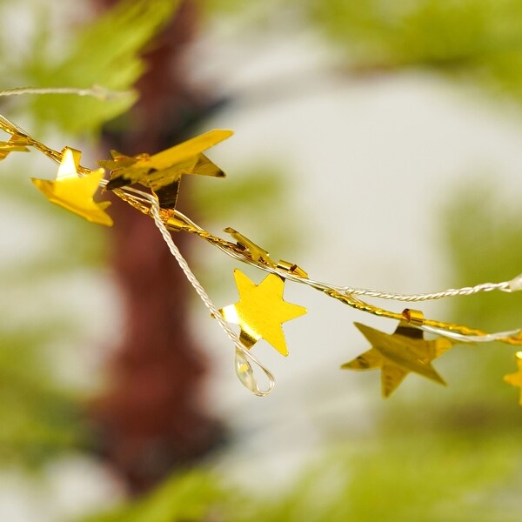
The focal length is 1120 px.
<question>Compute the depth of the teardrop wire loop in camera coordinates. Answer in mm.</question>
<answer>221 mm</answer>
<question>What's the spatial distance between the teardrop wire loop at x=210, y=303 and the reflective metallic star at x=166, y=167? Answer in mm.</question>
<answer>29 mm</answer>
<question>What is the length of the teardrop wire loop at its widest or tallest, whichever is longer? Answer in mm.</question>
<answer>47 mm</answer>
